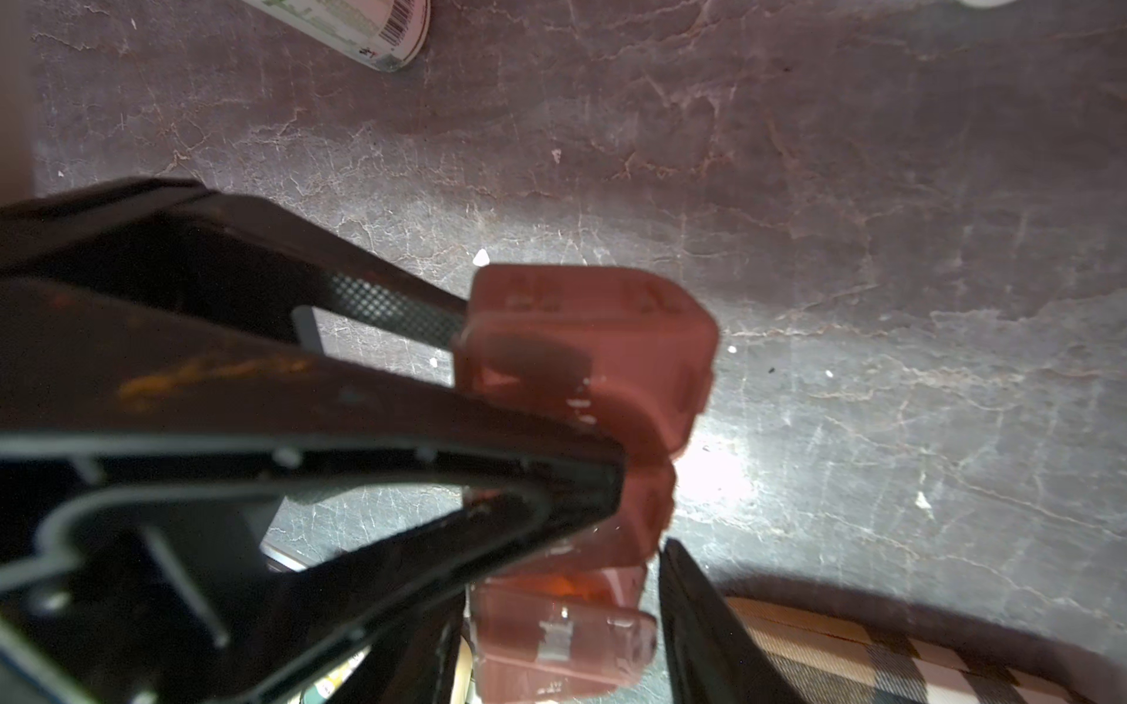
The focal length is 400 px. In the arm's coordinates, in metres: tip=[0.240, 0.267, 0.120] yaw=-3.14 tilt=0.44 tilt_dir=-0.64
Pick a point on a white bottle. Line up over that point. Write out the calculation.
White bottle: pixel (377, 30)
Where the gripper would land: (552, 568)
Offset right in the picture ≈ -0.105 m
Offset up in the picture ≈ 0.153 m
Picture right, in the arm's axes = (cos(yaw), sin(yaw)) = (cos(-3.14), sin(-3.14)) = (-1.000, -0.002)
Picture up, in the arm's axes = (-sin(yaw), cos(yaw)) = (0.002, -1.000)
Move = offset right × picture right + offset up × picture up = -0.105 × (-1.000, -0.002) + 0.153 × (0.002, -1.000) = (0.105, -0.153) m
Goal = tip + move = (0.240, 0.267) + (0.105, -0.153) = (0.345, 0.114) m
Distance to move = √(0.105² + (-0.153)²) = 0.186 m
Already lined up (within 0.02 m)? 0.186 ≥ 0.02, so no
